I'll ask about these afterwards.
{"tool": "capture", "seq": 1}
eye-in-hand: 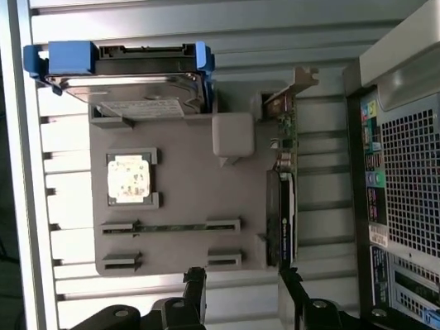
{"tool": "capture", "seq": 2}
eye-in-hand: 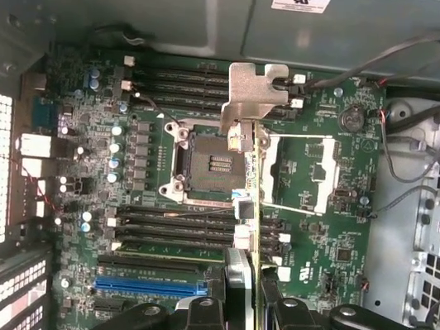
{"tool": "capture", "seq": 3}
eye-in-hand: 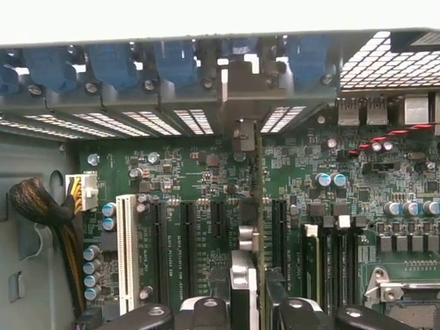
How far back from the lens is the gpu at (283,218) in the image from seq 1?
0.280 meters
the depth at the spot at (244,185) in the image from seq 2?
0.289 meters
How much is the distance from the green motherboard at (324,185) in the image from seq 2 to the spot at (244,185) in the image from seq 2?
0.072 meters
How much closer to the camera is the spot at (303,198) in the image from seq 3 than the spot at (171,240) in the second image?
0.069 meters
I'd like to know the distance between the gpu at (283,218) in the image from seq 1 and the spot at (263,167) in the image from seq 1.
0.092 meters
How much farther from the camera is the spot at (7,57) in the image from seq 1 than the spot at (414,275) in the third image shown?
0.156 meters
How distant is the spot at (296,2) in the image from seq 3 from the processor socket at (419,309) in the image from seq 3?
0.226 meters
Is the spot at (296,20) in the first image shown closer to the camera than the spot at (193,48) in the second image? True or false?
False
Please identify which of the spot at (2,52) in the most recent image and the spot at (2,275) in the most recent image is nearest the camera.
The spot at (2,52) in the most recent image
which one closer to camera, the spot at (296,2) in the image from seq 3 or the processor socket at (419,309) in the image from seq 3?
The spot at (296,2) in the image from seq 3
